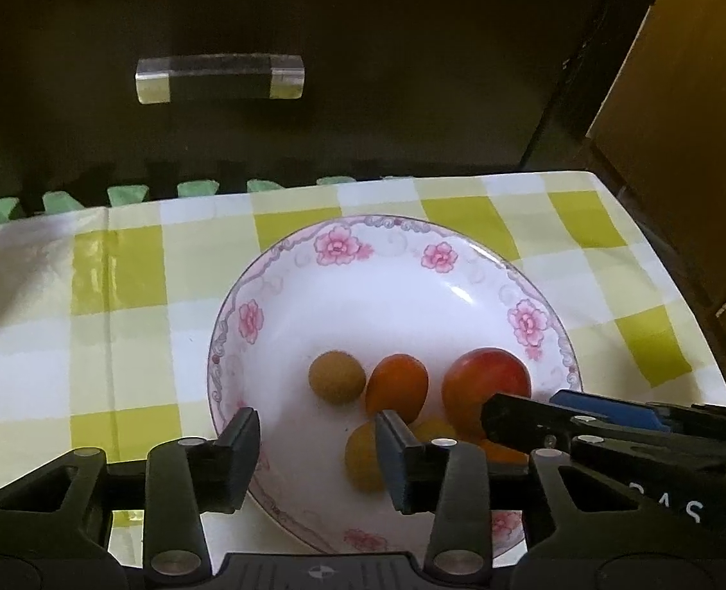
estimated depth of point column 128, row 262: 0.247 meters
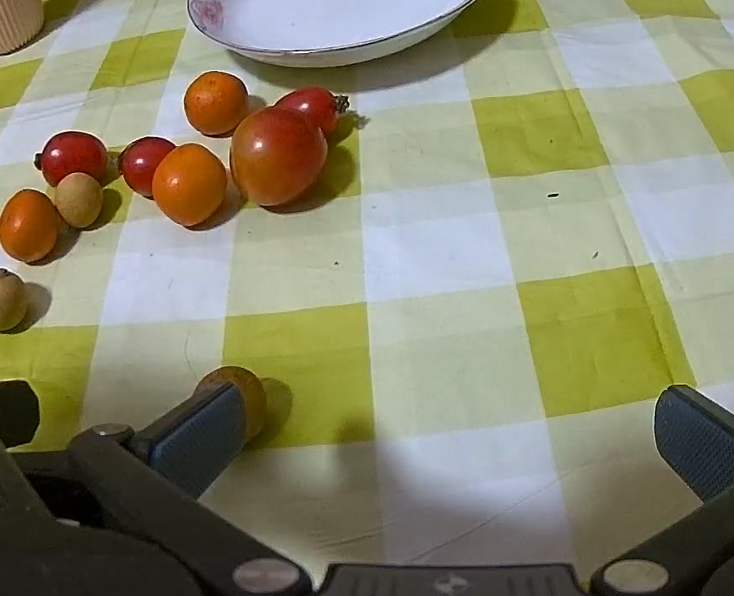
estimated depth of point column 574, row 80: 0.298 meters
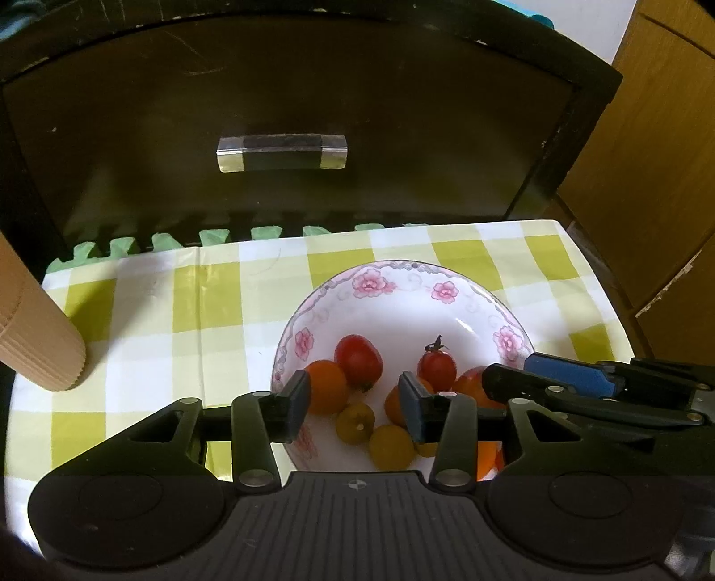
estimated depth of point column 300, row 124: 0.205 meters
